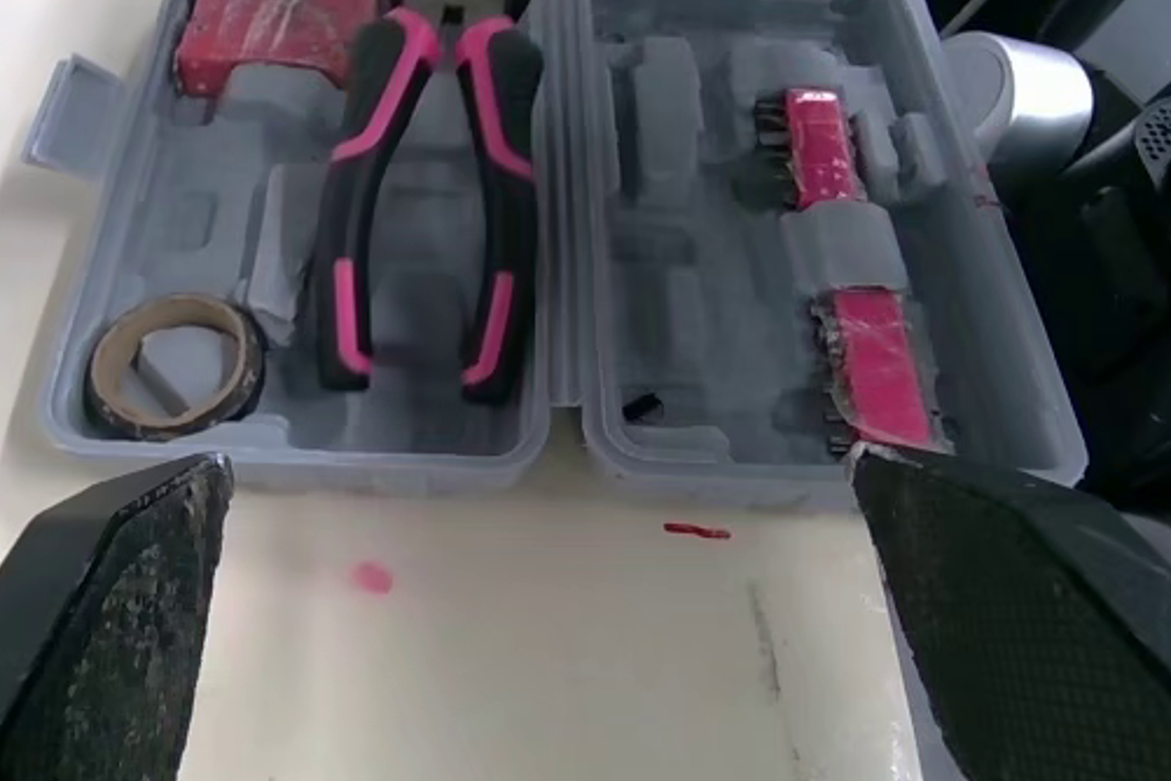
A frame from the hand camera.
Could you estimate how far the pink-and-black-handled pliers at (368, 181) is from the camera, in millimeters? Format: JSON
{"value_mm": 225}
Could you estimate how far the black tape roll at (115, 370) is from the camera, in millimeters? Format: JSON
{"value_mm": 227}
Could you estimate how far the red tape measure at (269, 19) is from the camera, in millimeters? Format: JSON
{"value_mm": 283}
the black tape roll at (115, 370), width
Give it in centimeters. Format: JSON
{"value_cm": 4.2}
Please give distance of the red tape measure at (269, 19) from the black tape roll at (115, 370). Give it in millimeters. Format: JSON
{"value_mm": 125}
